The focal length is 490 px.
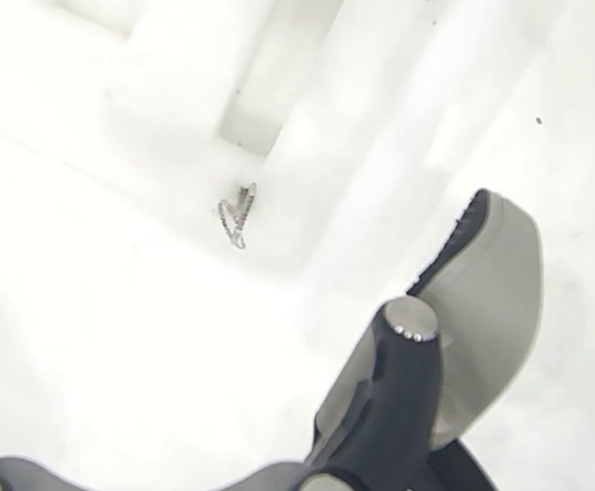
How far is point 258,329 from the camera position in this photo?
0.272m

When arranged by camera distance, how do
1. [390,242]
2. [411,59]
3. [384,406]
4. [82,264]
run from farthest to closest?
[82,264] → [390,242] → [411,59] → [384,406]

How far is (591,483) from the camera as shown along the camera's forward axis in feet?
0.943

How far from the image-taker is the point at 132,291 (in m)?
0.271

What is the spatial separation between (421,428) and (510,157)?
16.9cm

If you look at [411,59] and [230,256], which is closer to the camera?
[411,59]

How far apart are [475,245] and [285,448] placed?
23.8cm

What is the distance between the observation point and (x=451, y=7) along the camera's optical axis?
17.0 centimetres

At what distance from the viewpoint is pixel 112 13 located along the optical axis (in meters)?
0.179

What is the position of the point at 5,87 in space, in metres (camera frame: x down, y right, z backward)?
(-0.073, -0.135, -0.193)

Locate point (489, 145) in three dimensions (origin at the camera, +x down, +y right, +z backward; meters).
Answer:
(-0.043, 0.079, -0.221)

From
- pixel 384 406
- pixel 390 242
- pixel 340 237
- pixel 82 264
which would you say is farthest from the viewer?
pixel 82 264

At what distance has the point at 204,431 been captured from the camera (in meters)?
0.306

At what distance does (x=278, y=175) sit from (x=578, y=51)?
12.5 centimetres

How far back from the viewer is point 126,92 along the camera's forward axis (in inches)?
7.56

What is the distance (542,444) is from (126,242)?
0.235 meters

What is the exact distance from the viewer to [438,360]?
0.089 meters

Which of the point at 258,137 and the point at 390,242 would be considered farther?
the point at 390,242

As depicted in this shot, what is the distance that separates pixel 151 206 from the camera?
0.211 m

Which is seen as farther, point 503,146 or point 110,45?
point 503,146

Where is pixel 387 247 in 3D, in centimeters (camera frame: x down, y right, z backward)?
(0.0, 4.0, -24.5)

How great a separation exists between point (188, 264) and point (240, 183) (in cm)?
7.6

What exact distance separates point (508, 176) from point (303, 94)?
98 millimetres
